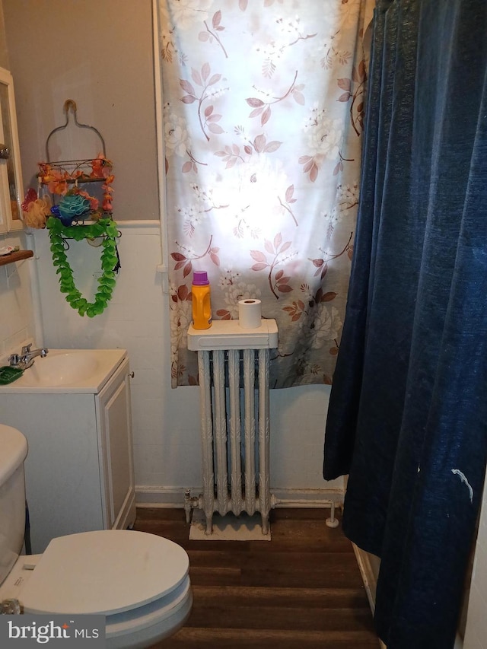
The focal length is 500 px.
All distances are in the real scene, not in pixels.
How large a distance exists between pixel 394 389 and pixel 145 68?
1.53 meters

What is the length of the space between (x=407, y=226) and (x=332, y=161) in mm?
740

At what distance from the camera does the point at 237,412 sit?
204cm

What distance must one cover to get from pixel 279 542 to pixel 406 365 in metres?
1.21

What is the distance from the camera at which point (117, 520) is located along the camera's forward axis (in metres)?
1.95

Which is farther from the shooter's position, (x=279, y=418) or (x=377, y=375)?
(x=279, y=418)

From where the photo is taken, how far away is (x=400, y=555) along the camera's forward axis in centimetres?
114

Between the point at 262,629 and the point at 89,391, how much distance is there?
1.01 metres

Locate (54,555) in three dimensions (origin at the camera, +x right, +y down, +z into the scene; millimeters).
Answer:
(-524, 641, 1371)

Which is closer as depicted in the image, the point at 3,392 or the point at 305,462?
the point at 3,392

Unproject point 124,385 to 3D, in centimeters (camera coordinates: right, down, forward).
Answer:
(-49, 25, 205)

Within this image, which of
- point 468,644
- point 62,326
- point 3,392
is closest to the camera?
point 468,644

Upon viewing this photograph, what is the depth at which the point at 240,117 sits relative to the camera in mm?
1874

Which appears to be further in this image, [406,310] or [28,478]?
[28,478]

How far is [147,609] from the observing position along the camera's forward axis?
126cm

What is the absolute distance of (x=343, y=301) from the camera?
2.06 meters

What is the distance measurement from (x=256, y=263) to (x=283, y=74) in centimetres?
71

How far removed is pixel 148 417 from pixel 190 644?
0.93 m

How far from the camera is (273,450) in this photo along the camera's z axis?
2301mm

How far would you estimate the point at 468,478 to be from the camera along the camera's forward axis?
92cm

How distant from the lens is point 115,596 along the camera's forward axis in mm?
1245

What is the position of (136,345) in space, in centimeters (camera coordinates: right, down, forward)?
(-47, 9, 218)

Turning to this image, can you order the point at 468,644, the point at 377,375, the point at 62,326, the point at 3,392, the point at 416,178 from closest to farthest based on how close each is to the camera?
the point at 468,644, the point at 416,178, the point at 377,375, the point at 3,392, the point at 62,326
